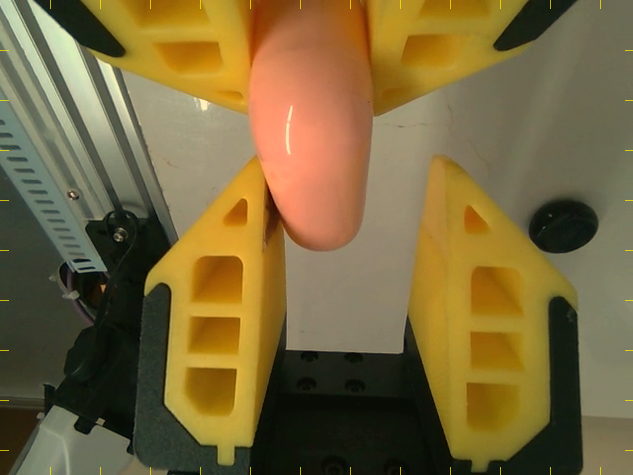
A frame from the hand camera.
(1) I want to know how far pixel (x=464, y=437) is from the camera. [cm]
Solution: 7.8 cm.
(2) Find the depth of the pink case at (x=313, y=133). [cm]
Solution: 6.0 cm.
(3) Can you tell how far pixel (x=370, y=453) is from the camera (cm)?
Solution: 10.2 cm.
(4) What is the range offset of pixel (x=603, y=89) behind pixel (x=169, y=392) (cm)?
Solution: 16.9 cm.
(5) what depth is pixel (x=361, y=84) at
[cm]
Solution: 6.1 cm.
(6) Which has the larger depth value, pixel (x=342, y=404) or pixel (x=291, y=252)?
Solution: Pixel (x=291, y=252).
